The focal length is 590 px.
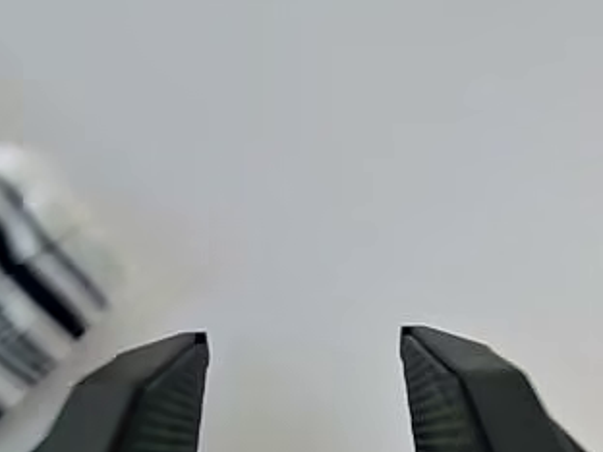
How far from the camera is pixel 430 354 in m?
0.081

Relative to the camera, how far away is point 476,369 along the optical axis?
73mm

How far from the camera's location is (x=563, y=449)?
61 millimetres

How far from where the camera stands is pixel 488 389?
6.9 cm

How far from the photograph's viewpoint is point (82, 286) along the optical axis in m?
0.113

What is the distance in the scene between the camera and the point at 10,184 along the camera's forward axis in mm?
115

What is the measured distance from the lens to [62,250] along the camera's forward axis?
0.375 feet

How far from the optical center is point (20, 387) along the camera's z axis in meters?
0.106
